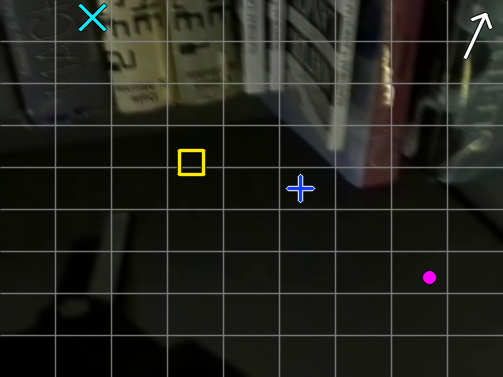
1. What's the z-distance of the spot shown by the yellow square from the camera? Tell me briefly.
The spot shown by the yellow square sits about 45.8 cm away.
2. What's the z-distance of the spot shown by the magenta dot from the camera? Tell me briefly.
36.8 cm from the camera.
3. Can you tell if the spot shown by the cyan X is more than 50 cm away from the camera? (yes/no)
No
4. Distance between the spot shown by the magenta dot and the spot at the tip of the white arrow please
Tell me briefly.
Looks like 16.5 cm.
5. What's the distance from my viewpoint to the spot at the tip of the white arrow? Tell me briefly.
Maybe 24.5 cm.
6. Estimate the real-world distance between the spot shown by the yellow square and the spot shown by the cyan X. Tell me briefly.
Around 19.6 cm, point to point.
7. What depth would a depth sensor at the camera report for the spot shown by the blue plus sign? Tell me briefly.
Roughly 43.4 cm from the viewpoint.
